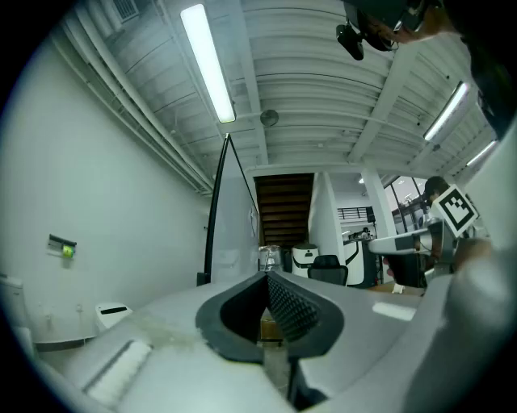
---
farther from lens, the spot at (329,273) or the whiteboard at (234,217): the spot at (329,273)
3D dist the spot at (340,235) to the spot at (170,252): 2.85 meters
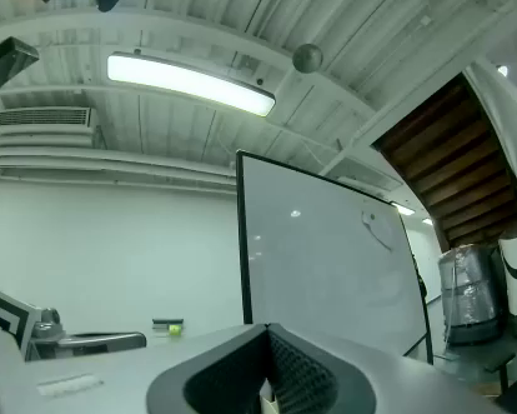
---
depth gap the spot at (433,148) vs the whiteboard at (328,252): 0.99 meters
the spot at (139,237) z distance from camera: 1.82 meters
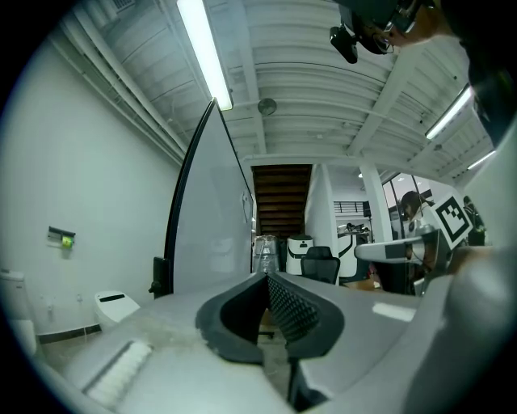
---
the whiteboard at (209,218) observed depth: 0.42 meters
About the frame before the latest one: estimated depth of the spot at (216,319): 1.71 meters
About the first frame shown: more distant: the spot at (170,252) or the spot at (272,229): the spot at (272,229)
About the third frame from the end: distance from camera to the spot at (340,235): 1.75 meters
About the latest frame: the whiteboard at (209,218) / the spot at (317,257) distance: 1.53 meters
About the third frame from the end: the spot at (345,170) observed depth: 1.96 meters
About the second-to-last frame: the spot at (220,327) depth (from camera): 1.69 meters
